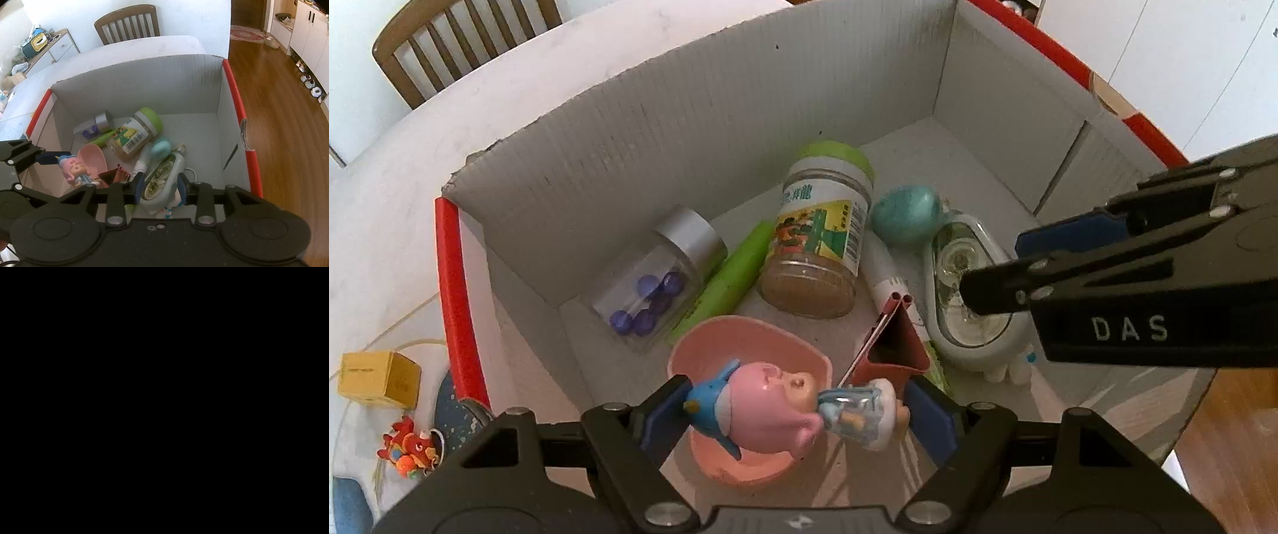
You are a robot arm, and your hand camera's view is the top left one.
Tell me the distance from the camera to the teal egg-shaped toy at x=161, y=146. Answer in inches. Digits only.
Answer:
7.8
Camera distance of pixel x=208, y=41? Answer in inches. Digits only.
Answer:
40.7
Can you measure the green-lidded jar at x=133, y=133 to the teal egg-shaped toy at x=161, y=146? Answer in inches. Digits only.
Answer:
1.6
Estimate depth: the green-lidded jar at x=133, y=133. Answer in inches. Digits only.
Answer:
8.1
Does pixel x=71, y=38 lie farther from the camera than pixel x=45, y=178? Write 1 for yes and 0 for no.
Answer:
1
